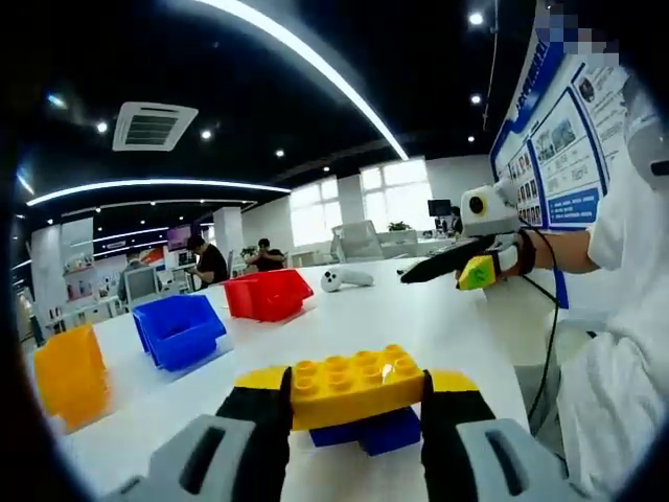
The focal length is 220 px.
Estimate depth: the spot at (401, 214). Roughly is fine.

475 cm or so.

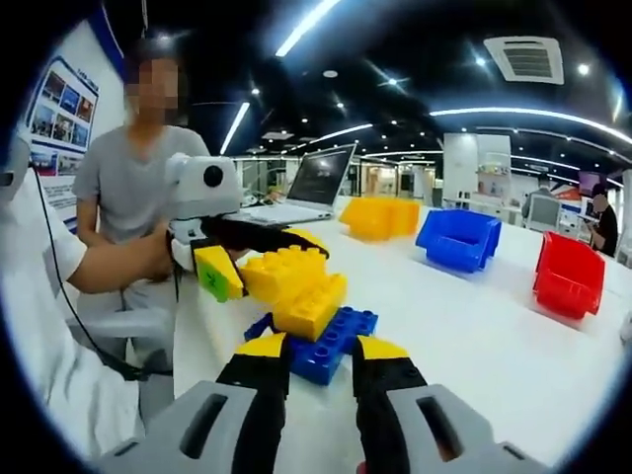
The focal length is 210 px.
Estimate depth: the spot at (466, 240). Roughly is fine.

35 cm or so.

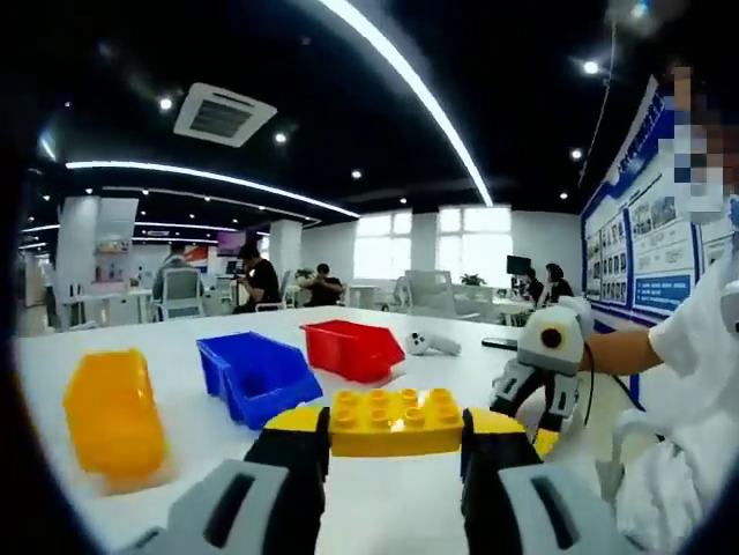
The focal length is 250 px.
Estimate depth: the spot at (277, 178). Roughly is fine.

367 cm or so.

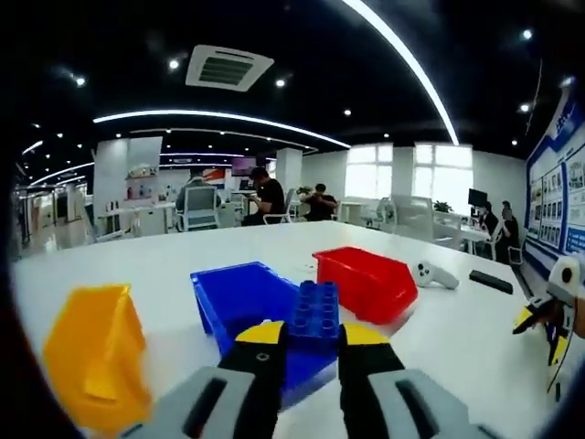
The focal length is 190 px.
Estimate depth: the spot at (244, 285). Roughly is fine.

26 cm or so.

